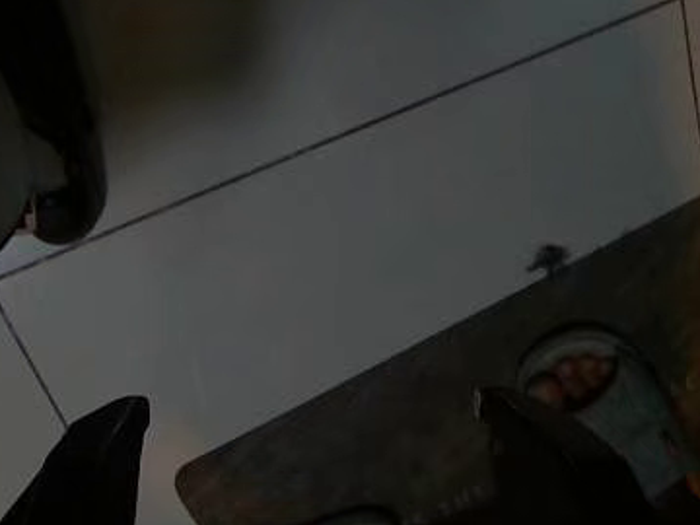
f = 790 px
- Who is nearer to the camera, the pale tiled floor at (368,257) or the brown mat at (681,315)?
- Looks like the pale tiled floor.
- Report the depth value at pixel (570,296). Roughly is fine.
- About 70 cm from the camera.
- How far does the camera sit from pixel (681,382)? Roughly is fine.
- The depth is 77 cm.
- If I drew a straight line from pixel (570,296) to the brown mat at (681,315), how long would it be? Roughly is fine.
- Around 12 cm, point to point.
